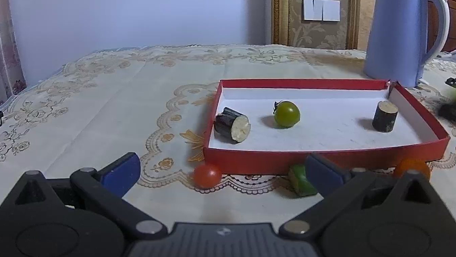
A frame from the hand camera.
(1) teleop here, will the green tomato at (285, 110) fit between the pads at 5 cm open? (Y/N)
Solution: Y.
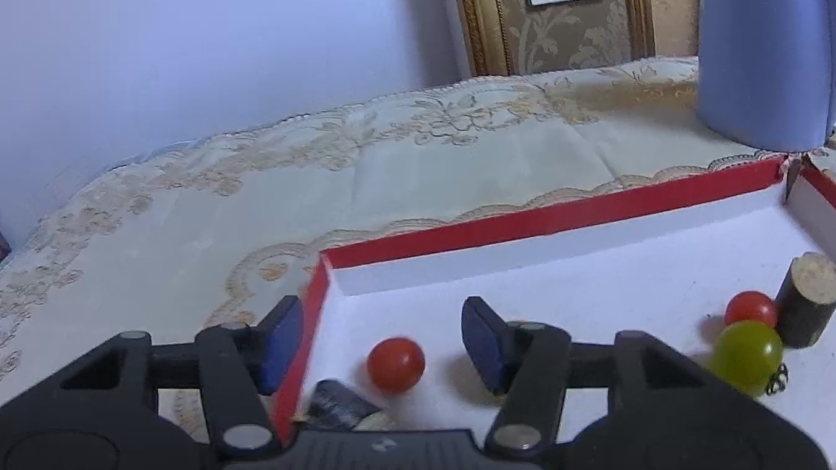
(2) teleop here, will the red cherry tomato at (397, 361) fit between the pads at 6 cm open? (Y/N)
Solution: Y.
